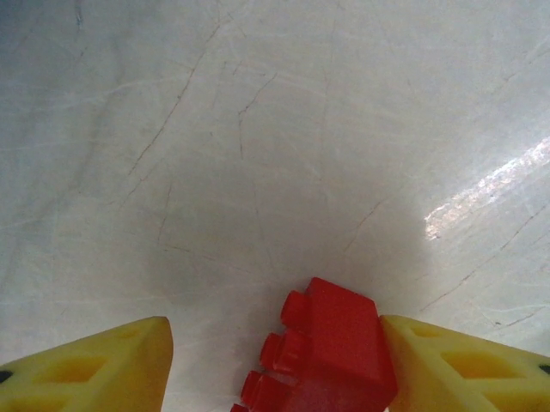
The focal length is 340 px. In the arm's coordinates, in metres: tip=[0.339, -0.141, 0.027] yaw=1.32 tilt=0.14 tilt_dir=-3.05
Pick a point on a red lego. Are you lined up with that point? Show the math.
Red lego: pixel (331, 348)
Where the gripper would land: (273, 334)
Error right in the picture ≈ 0.015 m
Error up in the picture ≈ 0.008 m (measured parallel to the ground, though from here the point appears below the landing spot)
Picture right, in the arm's axes = (cos(yaw), sin(yaw)) = (cos(1.32), sin(1.32)) = (0.248, 0.969)
Picture up, in the arm's axes = (-sin(yaw), cos(yaw)) = (-0.969, 0.248)
Move = error right × picture right + error up × picture up = 0.015 × (0.248, 0.969) + 0.008 × (-0.969, 0.248) = (-0.004, 0.017) m
New position = tip + move = (0.339, -0.141) + (-0.004, 0.017) = (0.335, -0.124) m
Length of the move = √((-0.004)² + 0.017²) = 0.017 m
Lined up (within 0.02 m)? 0.017 < 0.02, so yes
